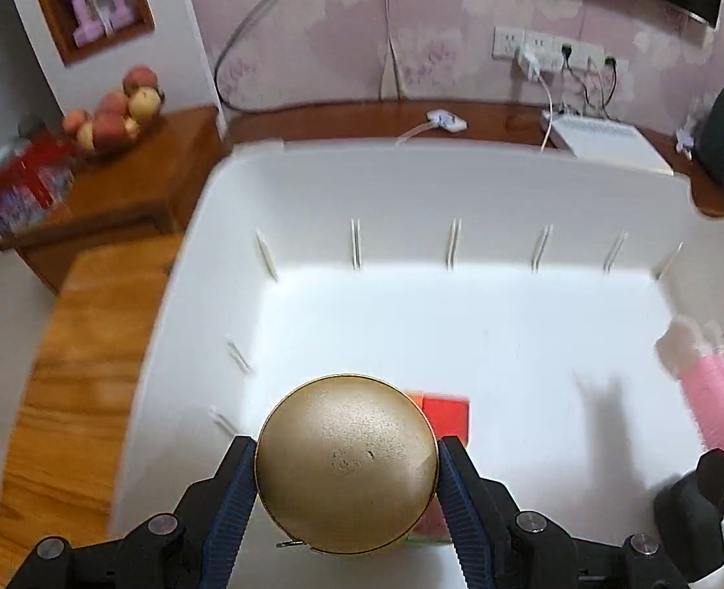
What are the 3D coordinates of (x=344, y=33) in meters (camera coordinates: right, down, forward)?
(-0.036, -0.657, 0.850)

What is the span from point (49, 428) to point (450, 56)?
1.089m

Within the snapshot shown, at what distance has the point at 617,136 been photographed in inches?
32.96

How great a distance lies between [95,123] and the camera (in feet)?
2.154

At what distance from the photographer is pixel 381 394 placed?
107 millimetres

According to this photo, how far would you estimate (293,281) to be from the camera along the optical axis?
0.807 feet

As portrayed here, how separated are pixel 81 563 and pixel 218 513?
0.034 m

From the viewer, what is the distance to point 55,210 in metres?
0.650

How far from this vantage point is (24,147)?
0.548 m

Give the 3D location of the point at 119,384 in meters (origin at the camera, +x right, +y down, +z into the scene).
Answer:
(-0.148, 0.052, 0.208)

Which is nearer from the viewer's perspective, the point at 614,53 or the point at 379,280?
the point at 379,280

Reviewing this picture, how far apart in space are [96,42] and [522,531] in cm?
113.6

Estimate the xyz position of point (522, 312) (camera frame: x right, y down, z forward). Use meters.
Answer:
(0.096, 0.009, 0.226)

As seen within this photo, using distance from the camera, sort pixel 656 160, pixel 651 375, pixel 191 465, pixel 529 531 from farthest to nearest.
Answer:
pixel 656 160, pixel 651 375, pixel 191 465, pixel 529 531

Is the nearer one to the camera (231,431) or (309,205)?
(231,431)

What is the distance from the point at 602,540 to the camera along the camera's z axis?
0.142m

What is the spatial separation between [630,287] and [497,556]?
0.244 meters

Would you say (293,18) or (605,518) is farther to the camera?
(293,18)

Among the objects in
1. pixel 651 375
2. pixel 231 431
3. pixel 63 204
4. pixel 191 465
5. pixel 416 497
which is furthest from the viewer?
pixel 63 204

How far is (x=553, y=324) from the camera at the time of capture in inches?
8.67

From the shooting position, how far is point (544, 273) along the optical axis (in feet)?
0.801

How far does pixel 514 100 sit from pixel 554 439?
107.8 cm

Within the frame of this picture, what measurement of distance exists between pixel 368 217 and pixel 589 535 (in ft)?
0.672
